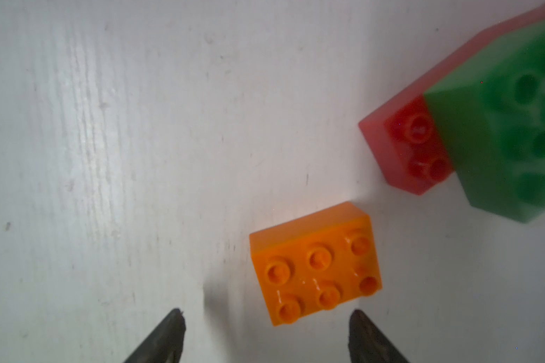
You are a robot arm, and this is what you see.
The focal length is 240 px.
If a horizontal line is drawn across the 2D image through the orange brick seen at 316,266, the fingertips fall below it.
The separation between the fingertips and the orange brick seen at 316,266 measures 0.031 meters.
